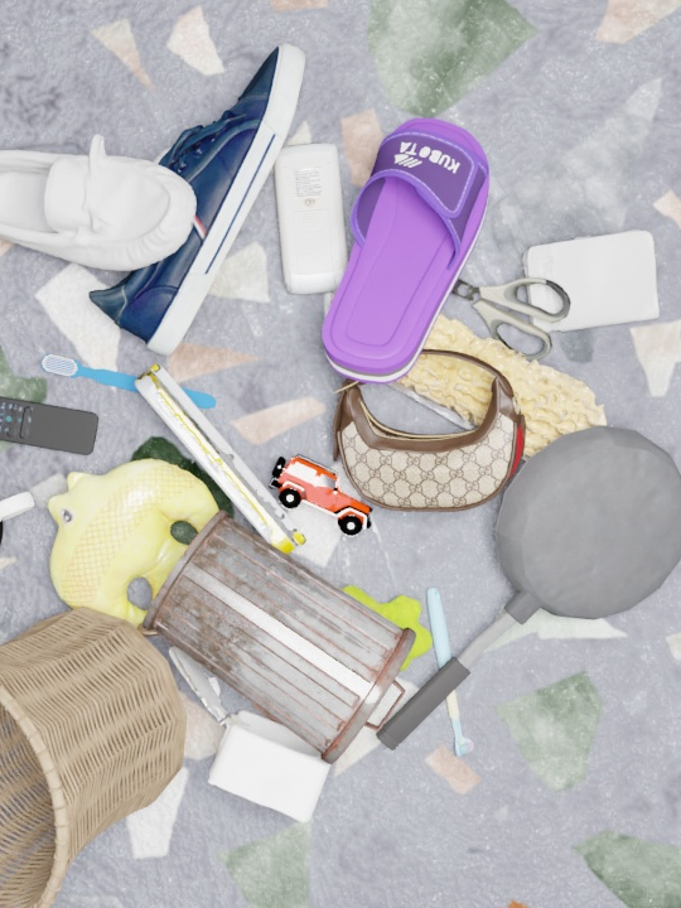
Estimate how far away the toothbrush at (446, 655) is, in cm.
105.3
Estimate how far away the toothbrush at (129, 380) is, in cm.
107.1
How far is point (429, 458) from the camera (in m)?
0.971
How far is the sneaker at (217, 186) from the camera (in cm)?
102.8
